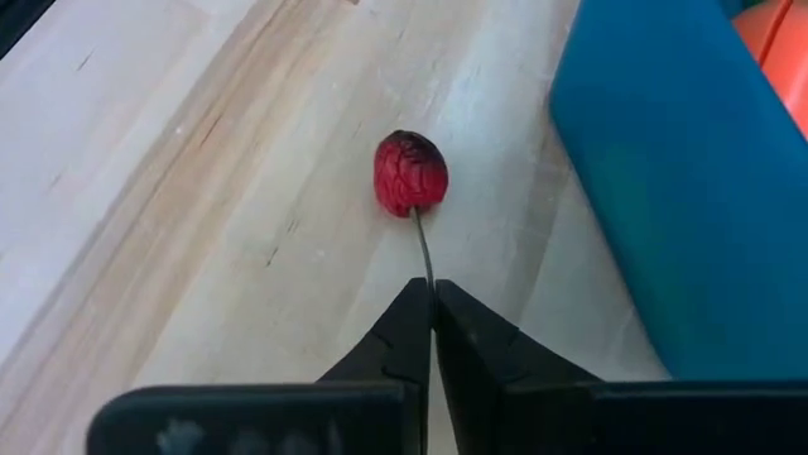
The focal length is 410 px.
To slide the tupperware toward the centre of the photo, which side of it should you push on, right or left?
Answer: Right
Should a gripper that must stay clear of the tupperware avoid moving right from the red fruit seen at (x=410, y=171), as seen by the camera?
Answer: Yes
